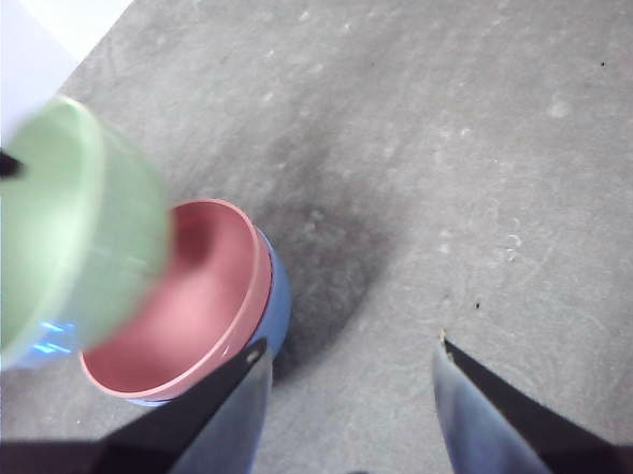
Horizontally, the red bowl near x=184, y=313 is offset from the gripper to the left.
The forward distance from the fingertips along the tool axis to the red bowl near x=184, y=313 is 0.23 m.
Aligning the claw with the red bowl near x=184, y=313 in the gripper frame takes 0.13 m to the left and 0.11 m down.
